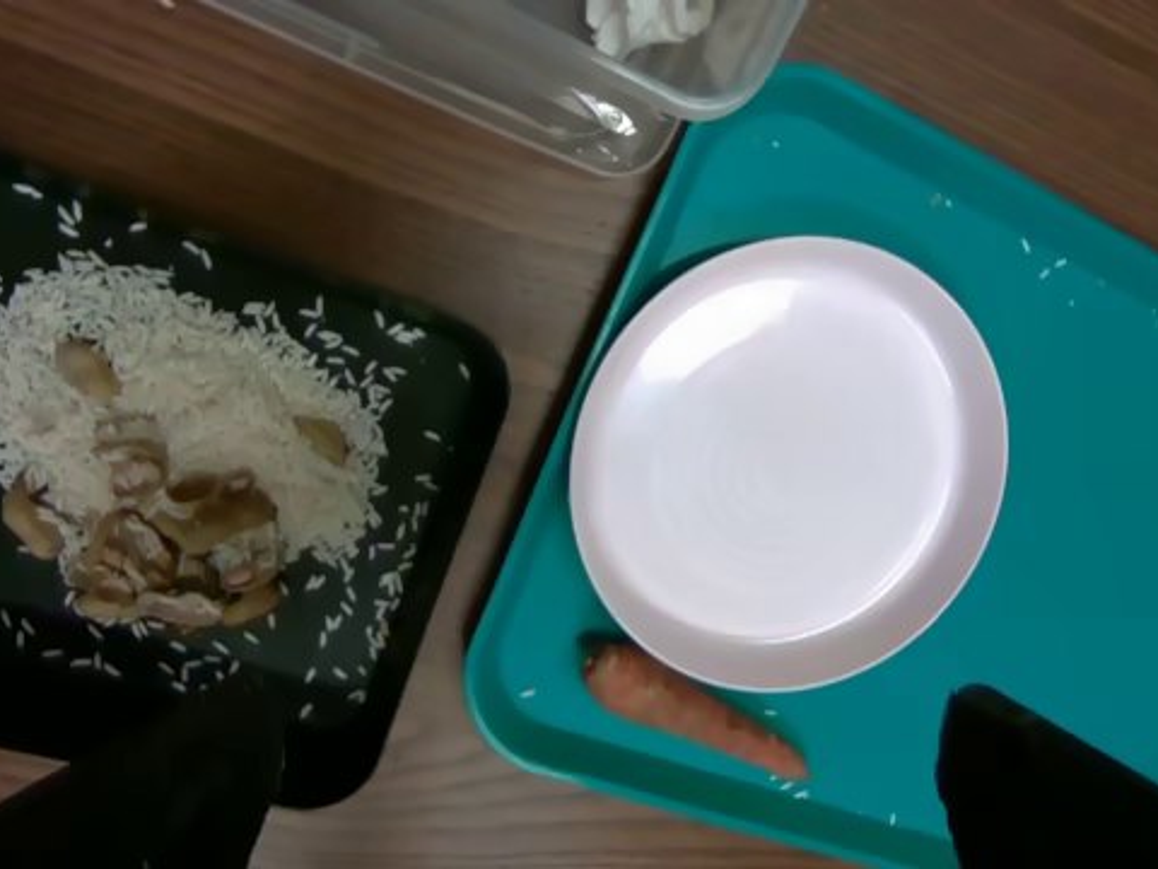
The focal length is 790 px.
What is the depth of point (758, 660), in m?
0.34
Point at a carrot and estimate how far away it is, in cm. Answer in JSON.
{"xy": [640, 689], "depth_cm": 31.3}
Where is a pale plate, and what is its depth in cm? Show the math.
Pixel: (790, 469)
Opposite edges: (788, 240), (788, 689)
Span in pixels = 689 - 240 = 449 px
Actual span ~ 18.9 cm
Depth = focal length * actual span / span in pixels = 790 * 18.9 / 449 = 33.3 cm
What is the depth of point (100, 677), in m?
0.29
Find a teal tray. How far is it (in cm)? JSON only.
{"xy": [1149, 614], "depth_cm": 38.6}
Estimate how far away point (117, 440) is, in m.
0.27
